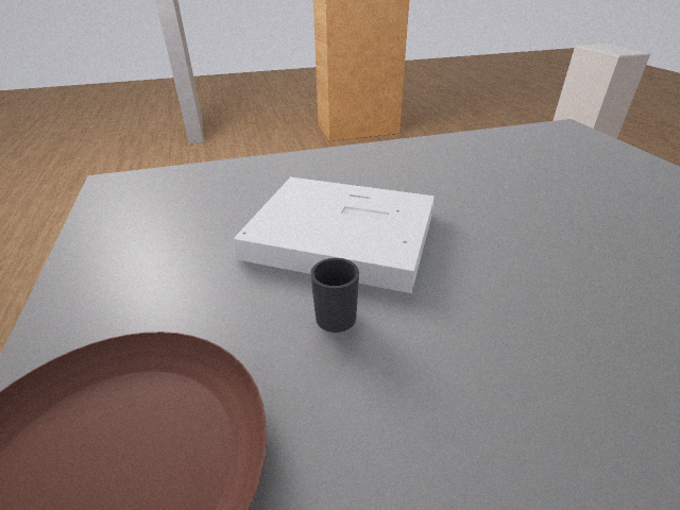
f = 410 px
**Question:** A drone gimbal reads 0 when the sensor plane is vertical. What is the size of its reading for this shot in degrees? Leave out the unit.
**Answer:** 36

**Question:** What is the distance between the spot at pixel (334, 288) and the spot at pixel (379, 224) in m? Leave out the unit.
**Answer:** 0.16

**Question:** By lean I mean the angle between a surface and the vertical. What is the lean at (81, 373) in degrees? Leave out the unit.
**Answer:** 63

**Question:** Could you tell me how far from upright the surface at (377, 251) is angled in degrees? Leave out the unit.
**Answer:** 90

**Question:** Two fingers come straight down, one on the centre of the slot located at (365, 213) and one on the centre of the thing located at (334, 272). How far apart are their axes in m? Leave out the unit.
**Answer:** 0.16

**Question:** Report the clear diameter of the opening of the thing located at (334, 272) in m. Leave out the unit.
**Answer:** 0.04

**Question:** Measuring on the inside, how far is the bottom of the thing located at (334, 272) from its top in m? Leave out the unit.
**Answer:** 0.05

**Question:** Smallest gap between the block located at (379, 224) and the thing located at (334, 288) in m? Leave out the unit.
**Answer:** 0.04

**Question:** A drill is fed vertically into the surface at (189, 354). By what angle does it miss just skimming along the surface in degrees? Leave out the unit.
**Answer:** 57

